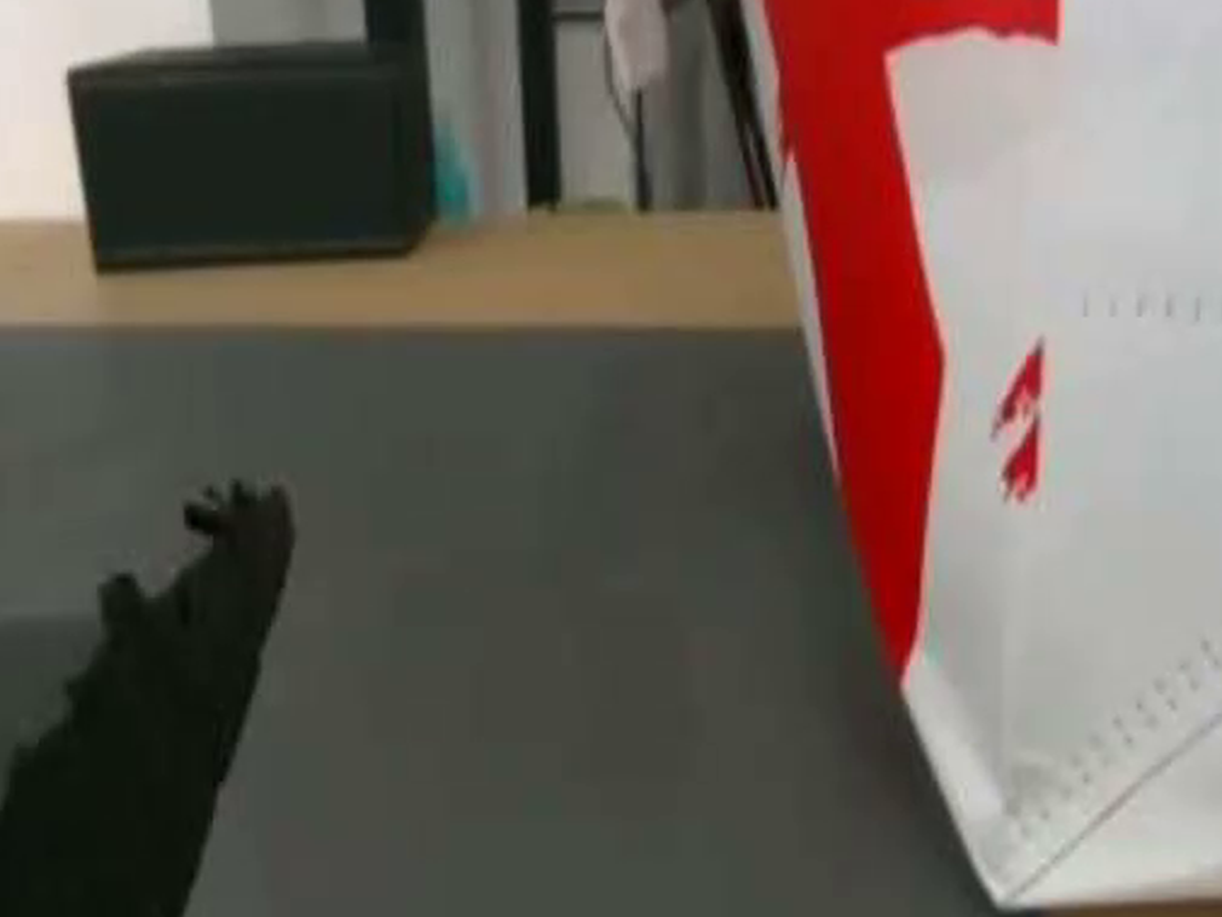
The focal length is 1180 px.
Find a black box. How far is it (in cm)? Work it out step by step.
Position in the image: (221, 151)
Opposite edges: (80, 163), (433, 142)
Span in pixels = √((433 − 80)² + (163 − 142)²) = 354 px
Actual span ≈ 22.3 cm
Distance = focal length × actual span ÷ span in pixels = 1180 × 22.3 ÷ 354 = 74.3 cm
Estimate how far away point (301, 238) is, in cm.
76.6
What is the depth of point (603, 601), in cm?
42.2
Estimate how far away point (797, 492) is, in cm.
48.8
